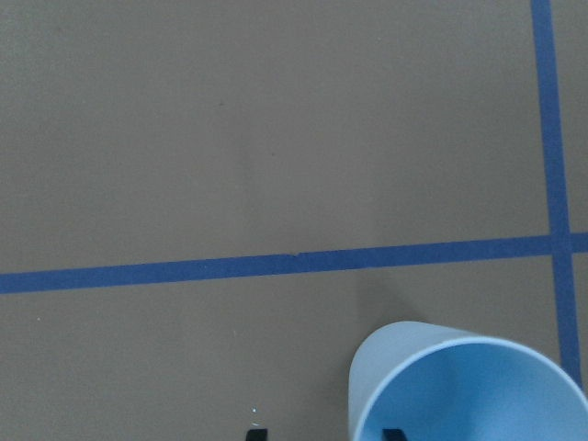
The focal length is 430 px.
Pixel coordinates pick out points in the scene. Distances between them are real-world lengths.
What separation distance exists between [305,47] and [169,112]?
7.6 cm

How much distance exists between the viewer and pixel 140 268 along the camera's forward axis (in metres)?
0.214

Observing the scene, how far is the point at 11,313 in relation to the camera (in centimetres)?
21.4

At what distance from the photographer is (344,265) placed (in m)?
0.214

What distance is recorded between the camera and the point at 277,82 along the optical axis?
21.5 cm

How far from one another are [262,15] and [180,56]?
1.82 inches

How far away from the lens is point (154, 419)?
0.702 feet

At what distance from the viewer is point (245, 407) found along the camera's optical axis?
8.42 inches

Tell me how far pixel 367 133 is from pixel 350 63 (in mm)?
36

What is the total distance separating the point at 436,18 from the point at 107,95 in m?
0.171

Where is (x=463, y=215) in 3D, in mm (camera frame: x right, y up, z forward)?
(85, 3, 214)

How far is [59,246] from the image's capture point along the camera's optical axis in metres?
0.214

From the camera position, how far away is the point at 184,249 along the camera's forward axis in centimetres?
21.4

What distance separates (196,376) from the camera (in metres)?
0.214

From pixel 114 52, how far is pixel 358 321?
18.3 centimetres

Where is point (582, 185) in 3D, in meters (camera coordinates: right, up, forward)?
(0.145, 0.019, 0.215)

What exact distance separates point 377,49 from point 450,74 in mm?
39

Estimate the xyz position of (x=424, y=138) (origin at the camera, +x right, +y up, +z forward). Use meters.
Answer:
(0.065, 0.042, 0.215)
